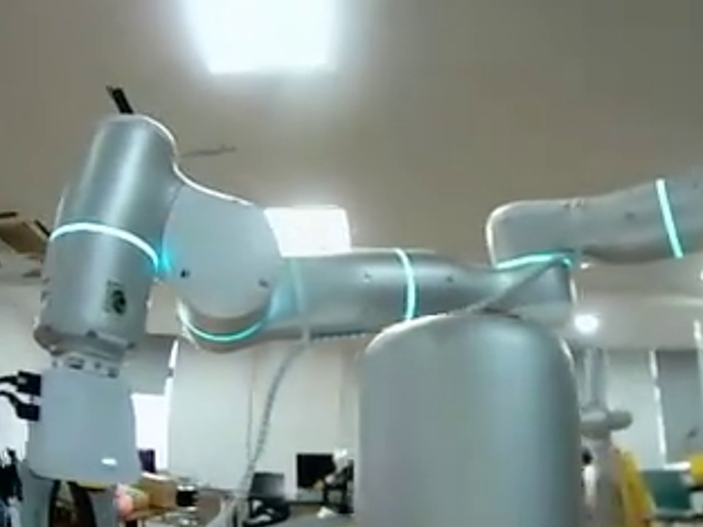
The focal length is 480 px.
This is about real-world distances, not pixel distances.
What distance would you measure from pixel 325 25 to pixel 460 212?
66.93 inches

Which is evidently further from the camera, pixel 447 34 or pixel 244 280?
pixel 447 34

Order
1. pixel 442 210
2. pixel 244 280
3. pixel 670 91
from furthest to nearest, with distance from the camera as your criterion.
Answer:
pixel 442 210, pixel 670 91, pixel 244 280

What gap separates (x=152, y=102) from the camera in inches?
90.35

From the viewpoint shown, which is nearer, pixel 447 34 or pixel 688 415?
pixel 447 34

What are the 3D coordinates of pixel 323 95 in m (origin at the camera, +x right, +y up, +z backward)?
(-0.175, 0.832, -2.289)

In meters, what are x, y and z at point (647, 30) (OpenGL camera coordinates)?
(1.182, 1.086, -1.613)

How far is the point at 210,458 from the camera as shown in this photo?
4506 millimetres

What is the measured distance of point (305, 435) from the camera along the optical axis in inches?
178.80

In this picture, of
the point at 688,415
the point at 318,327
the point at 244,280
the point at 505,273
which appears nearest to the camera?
the point at 244,280

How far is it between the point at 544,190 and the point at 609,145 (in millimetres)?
559

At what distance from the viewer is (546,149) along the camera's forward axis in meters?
2.459

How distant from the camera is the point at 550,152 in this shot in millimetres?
2480

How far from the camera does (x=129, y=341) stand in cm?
32.0

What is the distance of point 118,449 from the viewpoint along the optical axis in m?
0.285

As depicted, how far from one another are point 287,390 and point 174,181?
15.109ft

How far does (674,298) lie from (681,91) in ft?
9.268

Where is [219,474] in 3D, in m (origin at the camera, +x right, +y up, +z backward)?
(-1.451, -2.040, -4.427)

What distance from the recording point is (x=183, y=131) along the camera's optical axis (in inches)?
99.48

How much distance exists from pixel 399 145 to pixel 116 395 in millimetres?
2432

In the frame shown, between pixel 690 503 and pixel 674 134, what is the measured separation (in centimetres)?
195.8

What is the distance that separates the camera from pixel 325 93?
2.278 m

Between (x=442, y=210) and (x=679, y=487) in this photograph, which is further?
(x=442, y=210)
